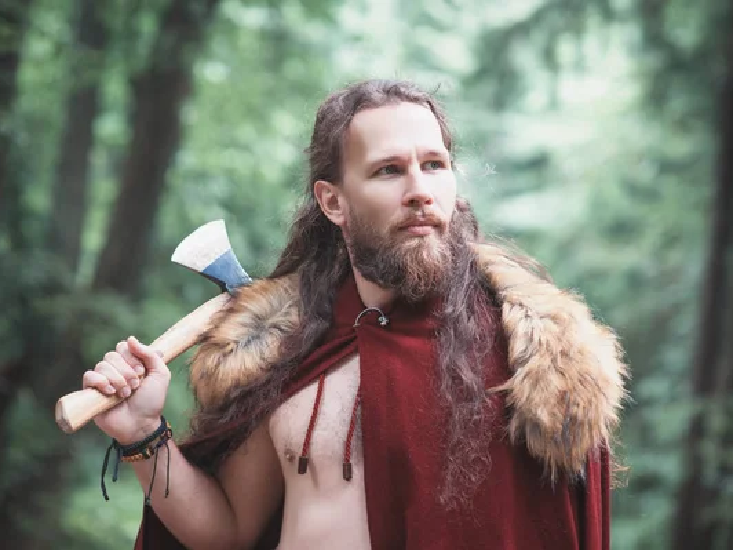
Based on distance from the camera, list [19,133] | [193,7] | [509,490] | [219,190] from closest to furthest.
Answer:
[509,490] → [19,133] → [193,7] → [219,190]

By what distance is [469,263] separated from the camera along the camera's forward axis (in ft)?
9.21

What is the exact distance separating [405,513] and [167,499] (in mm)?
715

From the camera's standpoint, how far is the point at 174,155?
25.1 feet

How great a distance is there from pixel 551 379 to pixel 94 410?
115 centimetres

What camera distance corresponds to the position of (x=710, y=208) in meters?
8.82

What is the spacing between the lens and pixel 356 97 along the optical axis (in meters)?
2.83

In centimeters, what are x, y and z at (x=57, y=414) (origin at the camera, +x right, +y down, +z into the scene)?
(-76, 34, 252)

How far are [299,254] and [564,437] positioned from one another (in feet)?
3.53

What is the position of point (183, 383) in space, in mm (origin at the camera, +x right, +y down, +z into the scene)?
(-1566, 934, 8733)

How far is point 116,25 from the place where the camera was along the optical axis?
729 centimetres

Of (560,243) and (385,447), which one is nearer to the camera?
(385,447)

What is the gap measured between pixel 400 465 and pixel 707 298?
6.53m

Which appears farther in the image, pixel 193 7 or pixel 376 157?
pixel 193 7

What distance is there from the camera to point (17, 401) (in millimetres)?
7026

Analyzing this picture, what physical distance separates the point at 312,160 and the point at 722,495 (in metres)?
5.90

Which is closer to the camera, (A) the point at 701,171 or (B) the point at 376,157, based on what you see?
(B) the point at 376,157

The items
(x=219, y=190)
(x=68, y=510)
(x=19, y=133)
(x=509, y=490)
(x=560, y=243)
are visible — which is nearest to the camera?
(x=509, y=490)

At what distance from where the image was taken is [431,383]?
2.60 m

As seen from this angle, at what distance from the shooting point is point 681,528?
802cm

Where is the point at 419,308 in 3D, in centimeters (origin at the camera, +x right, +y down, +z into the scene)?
(14, 9, 275)

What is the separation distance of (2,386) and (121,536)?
2.97m

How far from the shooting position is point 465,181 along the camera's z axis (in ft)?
10.8
